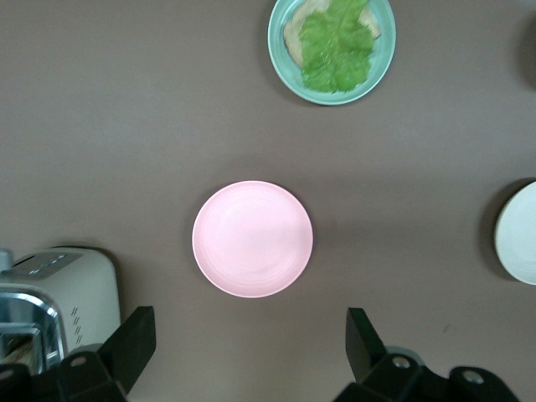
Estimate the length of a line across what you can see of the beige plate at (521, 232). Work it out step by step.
Physical size: about 15.2 cm
Edge pixels: (514, 193), (514, 278)
Size in the image = 278 - 193 = 85 px
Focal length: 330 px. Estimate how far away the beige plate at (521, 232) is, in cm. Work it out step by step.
Distance from the camera = focal length * physical size / size in the image = 330 * 15.2 / 85 = 59.0 cm
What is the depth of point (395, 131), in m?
0.55
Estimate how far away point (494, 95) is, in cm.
54.7
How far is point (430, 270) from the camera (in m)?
0.59
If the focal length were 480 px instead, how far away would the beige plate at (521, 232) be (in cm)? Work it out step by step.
Distance from the camera = focal length * physical size / size in the image = 480 * 15.2 / 85 = 85.8 cm
